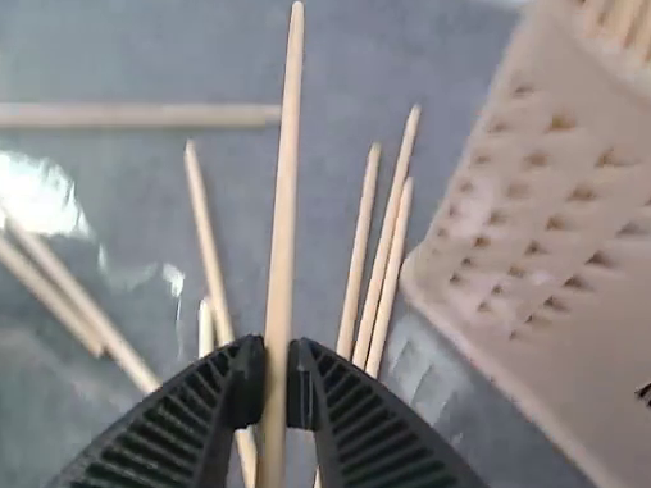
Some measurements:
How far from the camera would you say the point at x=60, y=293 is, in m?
0.24 metres.

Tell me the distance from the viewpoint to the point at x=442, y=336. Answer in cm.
26 centimetres.

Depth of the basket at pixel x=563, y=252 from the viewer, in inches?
7 inches.

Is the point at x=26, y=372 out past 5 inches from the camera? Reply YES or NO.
YES.

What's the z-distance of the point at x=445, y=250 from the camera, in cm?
24 centimetres.

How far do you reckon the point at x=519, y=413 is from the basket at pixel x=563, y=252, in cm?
9 centimetres.

